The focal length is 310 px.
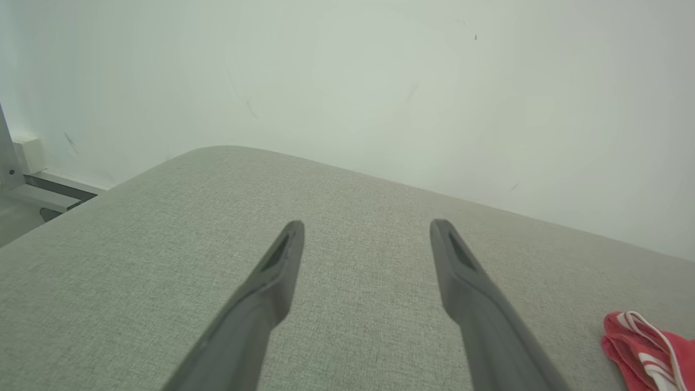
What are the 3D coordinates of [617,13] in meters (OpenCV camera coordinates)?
(0.453, -0.309, 0.491)

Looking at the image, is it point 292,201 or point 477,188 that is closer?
point 292,201

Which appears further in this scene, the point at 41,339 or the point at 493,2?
the point at 493,2

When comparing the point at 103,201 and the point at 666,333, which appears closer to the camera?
the point at 666,333

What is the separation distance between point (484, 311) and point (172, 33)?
0.762m

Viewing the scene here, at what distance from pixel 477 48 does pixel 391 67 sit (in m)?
0.156

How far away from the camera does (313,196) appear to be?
0.388m

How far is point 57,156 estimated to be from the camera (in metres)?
0.805

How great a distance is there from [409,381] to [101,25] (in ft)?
2.800

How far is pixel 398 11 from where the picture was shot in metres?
0.554

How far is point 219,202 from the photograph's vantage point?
13.77 inches

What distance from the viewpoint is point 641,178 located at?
0.581 m

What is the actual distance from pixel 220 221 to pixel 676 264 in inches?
26.20

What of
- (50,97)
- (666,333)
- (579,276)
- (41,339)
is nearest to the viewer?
(41,339)

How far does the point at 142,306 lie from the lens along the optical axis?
0.724 feet

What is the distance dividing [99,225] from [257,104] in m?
0.427

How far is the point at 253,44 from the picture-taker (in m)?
0.615

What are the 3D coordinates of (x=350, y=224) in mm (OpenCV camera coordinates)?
(3, 33, 342)

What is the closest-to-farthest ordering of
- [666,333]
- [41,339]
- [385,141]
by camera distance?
1. [41,339]
2. [666,333]
3. [385,141]

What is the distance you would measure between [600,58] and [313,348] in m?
0.665

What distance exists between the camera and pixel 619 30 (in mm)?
500

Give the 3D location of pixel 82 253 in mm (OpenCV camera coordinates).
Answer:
(-223, 49, 259)

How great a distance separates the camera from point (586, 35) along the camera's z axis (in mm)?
513
